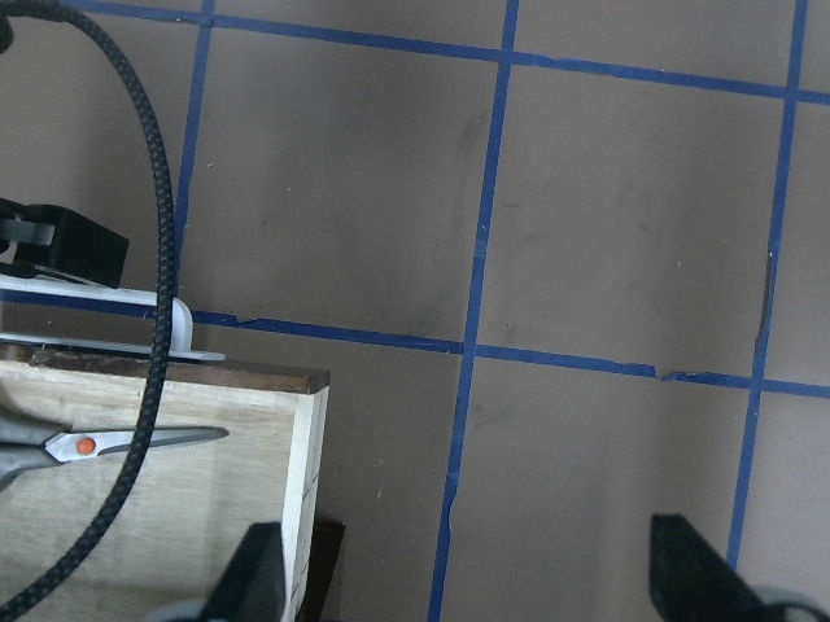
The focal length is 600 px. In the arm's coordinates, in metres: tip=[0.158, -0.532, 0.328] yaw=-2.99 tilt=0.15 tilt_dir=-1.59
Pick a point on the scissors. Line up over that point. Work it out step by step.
Scissors: pixel (33, 443)
Spot straight below the gripper: (427, 401)
Gap right in the picture: about -0.230 m
Gap up in the picture: about -0.003 m
Picture right, in the arm's axes = (cos(yaw), sin(yaw)) = (cos(-2.99), sin(-2.99)) = (-0.989, -0.151)
Picture up, in the arm's axes = (-sin(yaw), cos(yaw)) = (0.151, -0.989)
Move = gap right * picture right + gap up * picture up = -0.230 * (-0.989, -0.151) + (-0.003) * (0.151, -0.989) = (0.227, 0.038) m
New position = tip + move = (0.158, -0.532) + (0.227, 0.038) = (0.385, -0.494) m
Length of the move = sqrt(0.227^2 + 0.038^2) = 0.230 m
Already lined up (within 0.02 m)? 0.230 >= 0.02, so no
